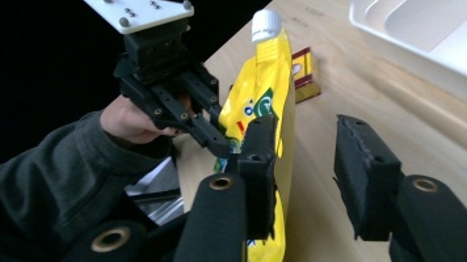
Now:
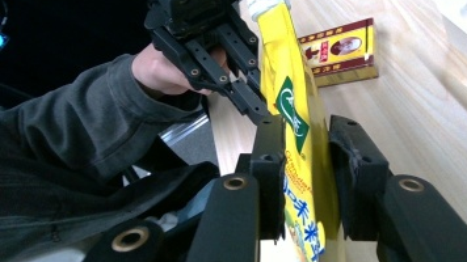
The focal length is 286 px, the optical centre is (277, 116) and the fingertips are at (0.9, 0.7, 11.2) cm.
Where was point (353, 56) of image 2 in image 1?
[298, 77]
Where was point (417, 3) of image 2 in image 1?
[346, 32]
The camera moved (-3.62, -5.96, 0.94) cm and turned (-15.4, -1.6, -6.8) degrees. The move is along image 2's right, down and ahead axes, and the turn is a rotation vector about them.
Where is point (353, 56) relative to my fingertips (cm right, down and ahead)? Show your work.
Match in image 1: (298, 77)
Lens distortion: small
Without the rotation = (298, 77) rotated by (15.4, 1.6, 6.8) degrees = (318, -3)
Disparity in y = -3 - 56 = -59 px
Pixels from centre = -3 - 116 = -119 px
Depth = (focal length · move down - pixels from centre · move ahead) / disparity = (286 · (-5.96) - (-119) · 0.94) / (-59) = (-1704.56 - (-111.86)) / (-59) = -1592.7 / (-59) = 27.0 cm
Right of the camera = (x - centre x) · depth / focal length = (353 - 277) · 27.0 / 286 = 7.2 cm
Down from the camera = (y - centre y) · depth / focal length = (56 - 116) · 27.0 / 286 = -5.7 cm
Offset = (right, down, depth) - fingertips = (7.2, -5.7, 27.0) - (0.9, 0.7, 11.2) = (6.3, -6.4, 15.8) cm
Between the fingers? no
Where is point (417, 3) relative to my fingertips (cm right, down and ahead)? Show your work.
Match in image 1: (346, 32)
Lens distortion: small
Without the rotation = (346, 32) rotated by (15.4, 1.6, 6.8) degrees = (379, -51)
Disparity in y = -51 - 3 = -54 px
Pixels from centre = -51 - 116 = -167 px
Depth = (focal length · move down - pixels from centre · move ahead) / disparity = (286 · (-5.96) - (-167) · 0.94) / (-54) = (-1704.56 - (-156.98)) / (-54) = -1547.58 / (-54) = 28.7 cm
Right of the camera ≈ 14.2 cm
Down from the camera ≈ -11.5 cm
Offset = (right, down, depth) - fingertips = (14.2, -11.5, 28.7) - (0.9, 0.7, 11.2) = (13.3, -12.2, 17.5) cm
Between the fingers? no
